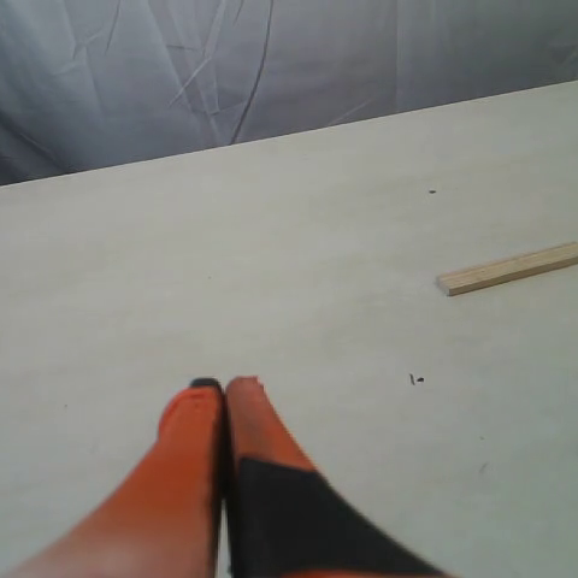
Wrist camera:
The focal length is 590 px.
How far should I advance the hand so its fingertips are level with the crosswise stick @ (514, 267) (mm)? Around 292 mm forward.
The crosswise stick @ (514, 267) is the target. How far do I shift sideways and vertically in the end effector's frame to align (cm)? The gripper should go 20.6 cm right and 8.0 cm down.
